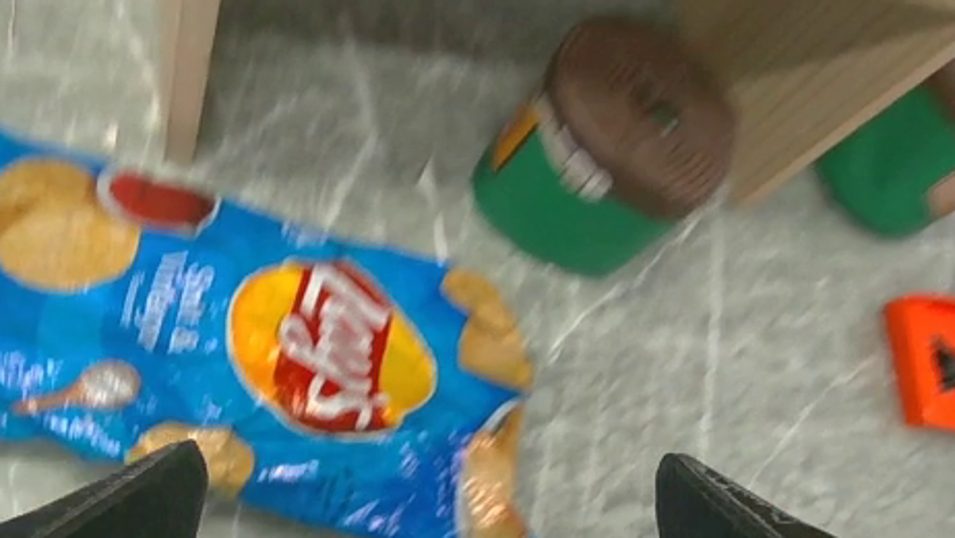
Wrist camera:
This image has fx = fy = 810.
Operator: Relative to my fingertips, how far to the side is the blue chip bag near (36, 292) in centimeters?
Robot: left 17.4
Operator: Along the approach direction, how far is the blue chip bag past the fingertips in centimeters?
Robot: 15.7
